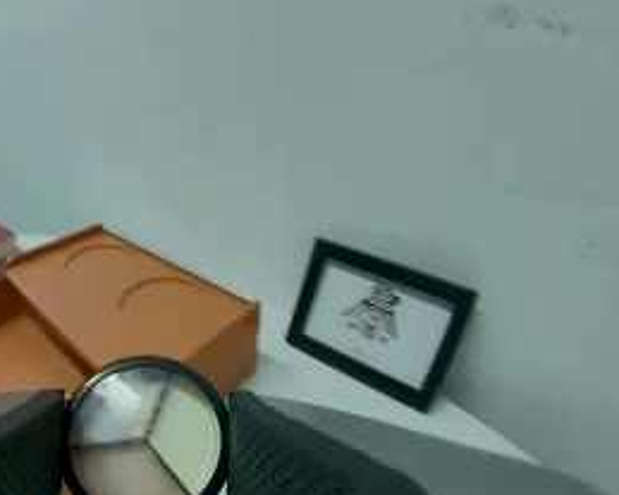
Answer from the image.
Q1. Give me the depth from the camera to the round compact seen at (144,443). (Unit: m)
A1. 0.096 metres

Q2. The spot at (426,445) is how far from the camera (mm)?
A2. 87 millimetres

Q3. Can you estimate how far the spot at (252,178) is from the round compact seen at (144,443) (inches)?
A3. 12.8 inches

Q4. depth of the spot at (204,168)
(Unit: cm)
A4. 41.0 centimetres

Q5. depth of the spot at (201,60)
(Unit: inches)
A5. 14.0 inches

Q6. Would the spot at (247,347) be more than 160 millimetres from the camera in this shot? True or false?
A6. true

